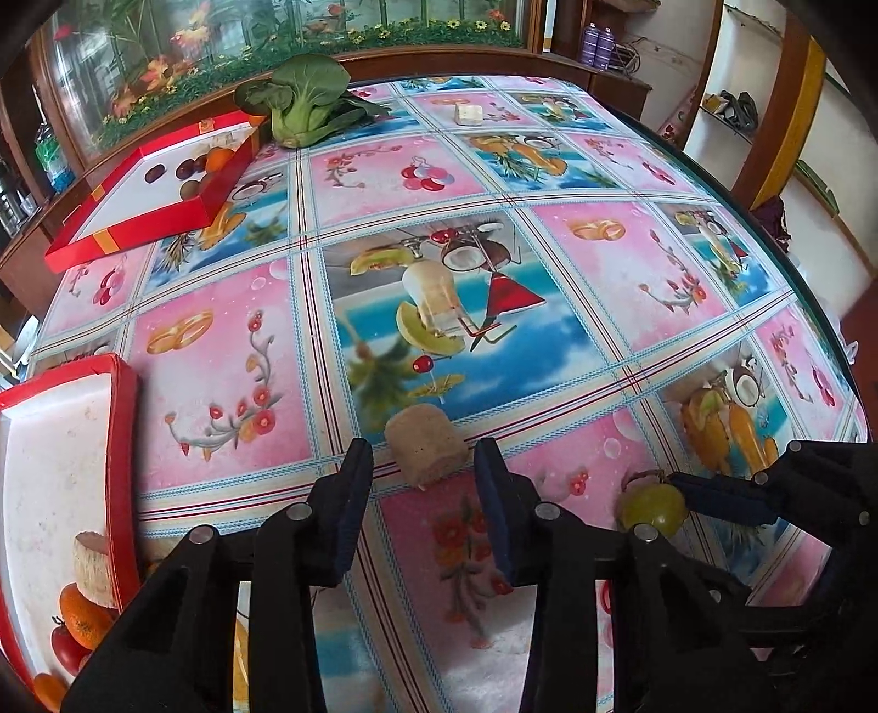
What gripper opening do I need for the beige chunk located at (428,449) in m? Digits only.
0.023
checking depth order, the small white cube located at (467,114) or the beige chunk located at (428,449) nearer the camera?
beige chunk
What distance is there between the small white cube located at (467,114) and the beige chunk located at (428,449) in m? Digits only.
0.344
